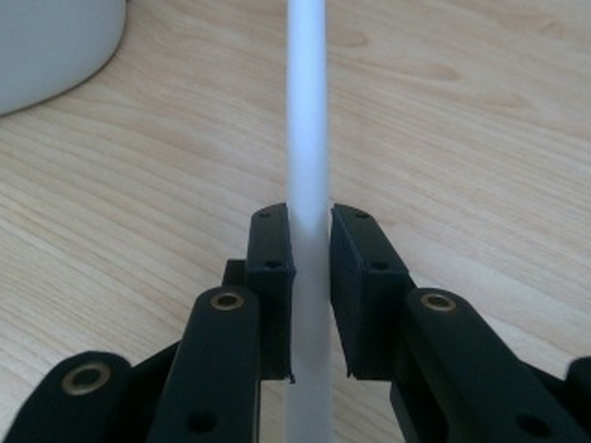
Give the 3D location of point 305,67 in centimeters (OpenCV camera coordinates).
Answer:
(0.3, -4.4, 11.5)

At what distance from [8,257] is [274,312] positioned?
0.131 meters

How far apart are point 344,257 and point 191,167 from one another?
0.108 m

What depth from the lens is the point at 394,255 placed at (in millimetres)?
82

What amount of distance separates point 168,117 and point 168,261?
0.071 meters

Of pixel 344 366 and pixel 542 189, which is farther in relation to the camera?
pixel 542 189

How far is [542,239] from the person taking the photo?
6.99 inches

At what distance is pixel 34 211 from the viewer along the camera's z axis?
160 millimetres

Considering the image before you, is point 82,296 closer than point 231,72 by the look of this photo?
Yes

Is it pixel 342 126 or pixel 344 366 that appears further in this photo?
pixel 342 126

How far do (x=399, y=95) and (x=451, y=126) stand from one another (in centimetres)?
2.9

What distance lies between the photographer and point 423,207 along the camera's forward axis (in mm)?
178

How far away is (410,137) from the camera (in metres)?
0.192

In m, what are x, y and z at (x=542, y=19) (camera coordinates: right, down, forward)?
(0.138, -0.114, 0.233)

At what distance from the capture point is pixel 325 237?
105mm

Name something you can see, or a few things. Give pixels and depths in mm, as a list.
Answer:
- straw (307, 139): 107 mm

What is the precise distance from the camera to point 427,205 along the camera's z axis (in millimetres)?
179

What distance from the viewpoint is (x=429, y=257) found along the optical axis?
0.555 feet
